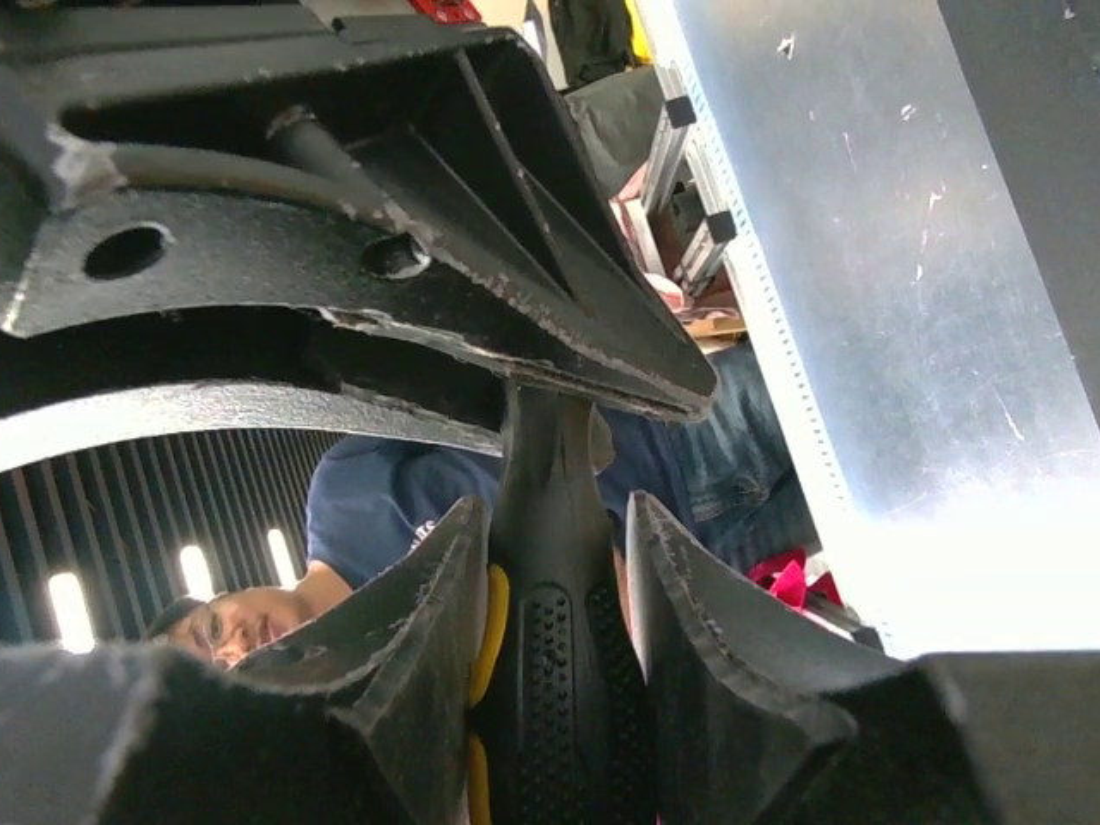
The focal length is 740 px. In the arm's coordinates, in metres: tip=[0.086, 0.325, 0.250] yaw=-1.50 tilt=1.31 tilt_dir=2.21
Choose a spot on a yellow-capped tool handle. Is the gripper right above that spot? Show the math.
Yellow-capped tool handle: pixel (562, 765)
Where the gripper would land: right of the picture
Gap right in the picture ≈ 0.035 m (as if seen from straight overhead; perspective puts the point's pixel left of the landing spot)
Gap up in the picture ≈ 0.049 m
Picture right, in the arm's axes = (cos(yaw), sin(yaw)) = (cos(-1.50), sin(-1.50)) = (0.071, -0.997)
Picture up, in the arm's axes = (-sin(yaw), cos(yaw)) = (0.997, 0.071)
Move = gap right × picture right + gap up × picture up = 0.035 × (0.071, -0.997) + 0.049 × (0.997, 0.071) = (0.051, -0.031) m
Goal = tip + move = (0.086, 0.325) + (0.051, -0.031) = (0.137, 0.294) m
Distance to move = √(0.051² + (-0.031)²) = 0.060 m
Lined up (within 0.02 m)? 0.060 ≥ 0.02, so no
